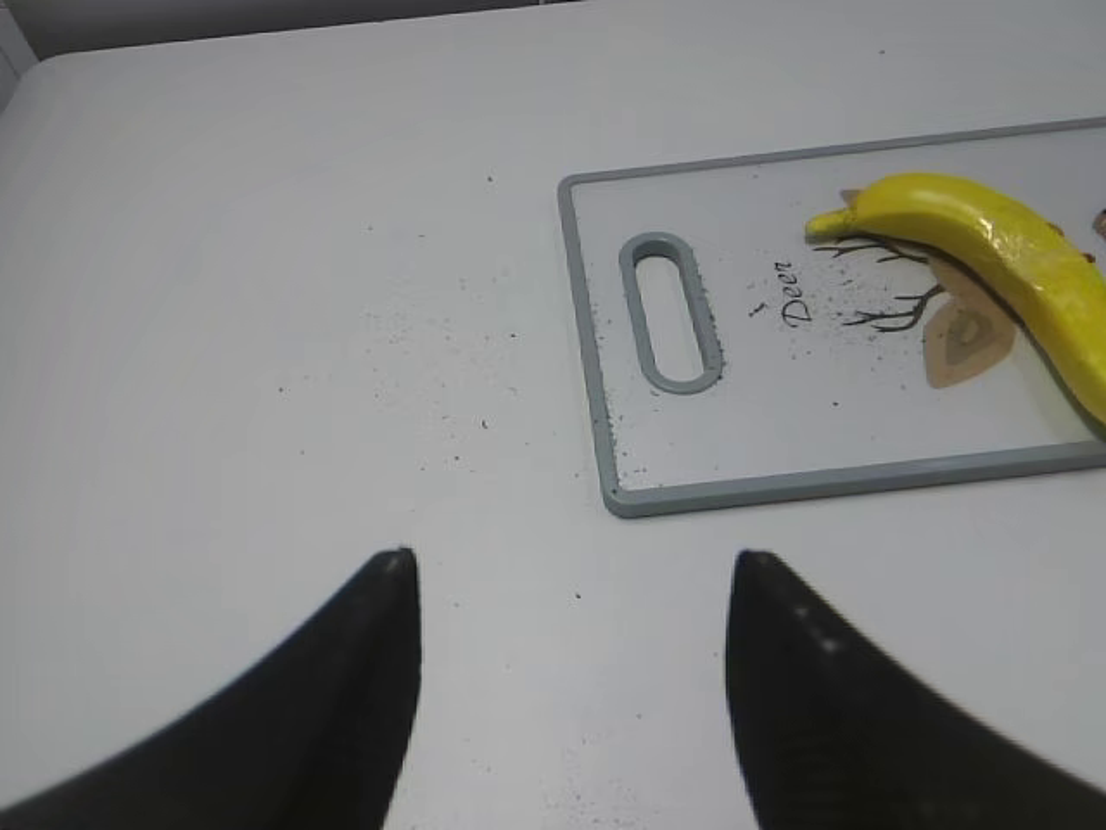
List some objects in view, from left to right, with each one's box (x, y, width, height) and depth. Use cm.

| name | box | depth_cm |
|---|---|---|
| white cutting board | [560, 121, 546, 394] | 39.4 |
| yellow banana | [805, 173, 301, 251] | 39.0 |

